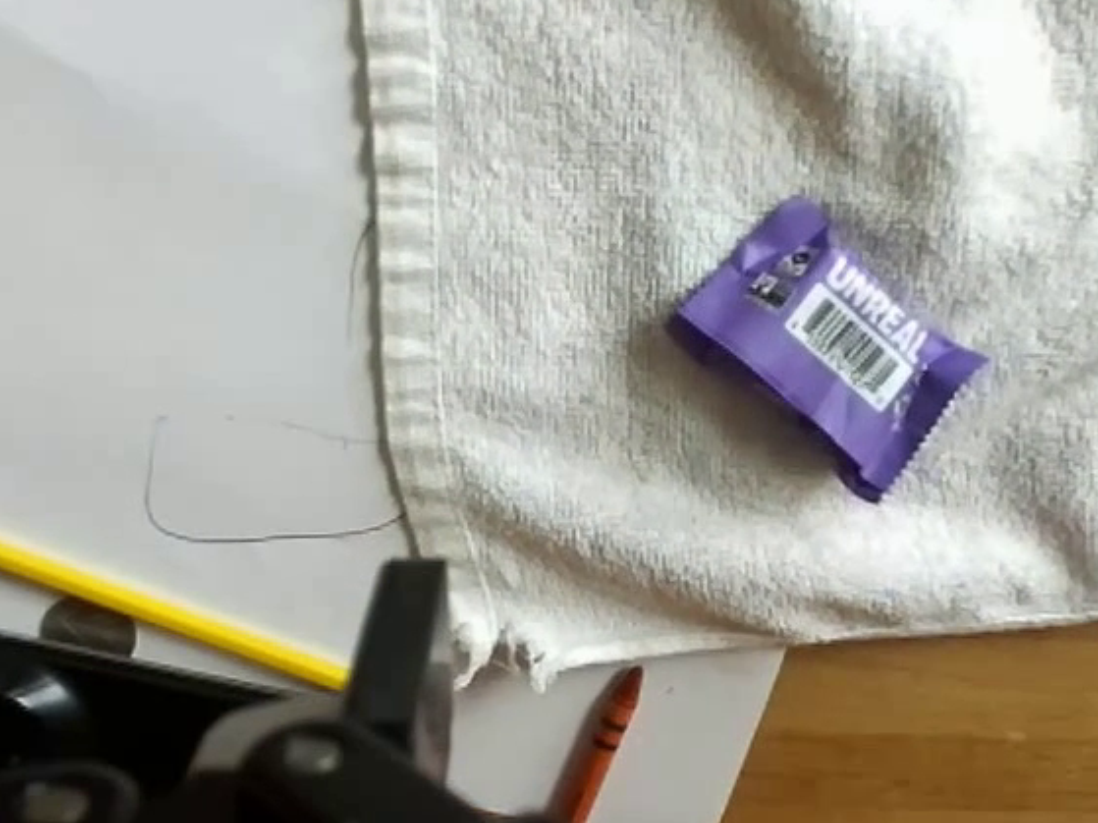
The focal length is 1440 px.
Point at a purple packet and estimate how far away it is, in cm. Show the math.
Location: (794, 323)
Edge pixels: (729, 258), (929, 428)
Size in the image = sqrt((929 - 729)^2 + (428 - 258)^2) = 262 px
True size ≈ 6.6 cm
Depth = focal length * true size / size in the image = 1440 * 6.6 / 262 = 36.3 cm
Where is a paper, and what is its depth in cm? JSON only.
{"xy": [54, 303], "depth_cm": 35.5}
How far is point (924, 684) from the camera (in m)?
0.407
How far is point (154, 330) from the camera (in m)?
0.359
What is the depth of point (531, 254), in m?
0.354
